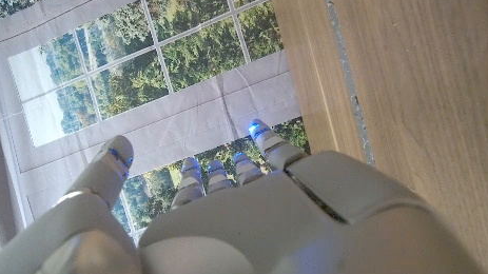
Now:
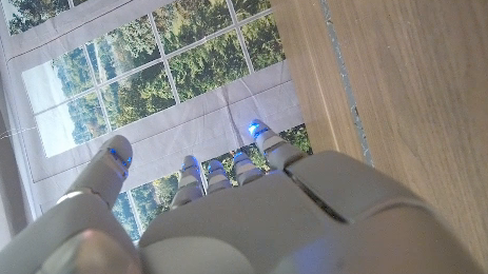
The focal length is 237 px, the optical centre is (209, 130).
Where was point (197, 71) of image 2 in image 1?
[191, 59]
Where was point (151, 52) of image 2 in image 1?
[143, 38]
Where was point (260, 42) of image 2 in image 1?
[258, 31]
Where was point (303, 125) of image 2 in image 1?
[300, 118]
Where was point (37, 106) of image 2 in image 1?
[24, 94]
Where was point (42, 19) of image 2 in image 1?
[30, 2]
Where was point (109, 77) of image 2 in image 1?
[99, 64]
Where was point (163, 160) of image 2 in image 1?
[155, 152]
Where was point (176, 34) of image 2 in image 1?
[170, 20]
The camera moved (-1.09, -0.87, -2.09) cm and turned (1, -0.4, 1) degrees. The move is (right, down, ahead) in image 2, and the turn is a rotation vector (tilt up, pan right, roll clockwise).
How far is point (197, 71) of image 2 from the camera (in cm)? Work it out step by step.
Match in image 1: (191, 59)
Lens distortion: small, but non-square pixels can throw off triangulation
Depth by eye ≈ 58.9 cm
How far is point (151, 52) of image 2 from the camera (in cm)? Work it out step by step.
Match in image 1: (143, 38)
Lens distortion: small, but non-square pixels can throw off triangulation
Depth by eye ≈ 60.4 cm
